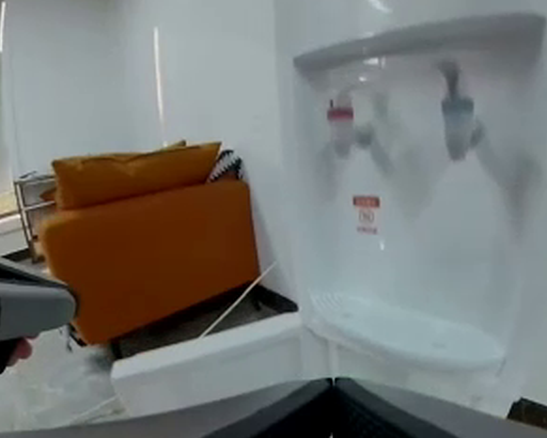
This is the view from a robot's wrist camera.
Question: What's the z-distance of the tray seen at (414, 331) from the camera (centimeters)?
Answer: 27.9 cm.

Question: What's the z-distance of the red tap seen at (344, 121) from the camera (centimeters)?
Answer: 31.4 cm.

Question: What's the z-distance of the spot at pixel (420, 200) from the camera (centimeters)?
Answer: 27.6 cm.

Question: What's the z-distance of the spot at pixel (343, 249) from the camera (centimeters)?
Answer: 36.1 cm.

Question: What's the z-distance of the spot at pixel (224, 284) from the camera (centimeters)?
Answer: 105.0 cm.

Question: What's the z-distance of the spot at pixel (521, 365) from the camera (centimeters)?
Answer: 18.8 cm.

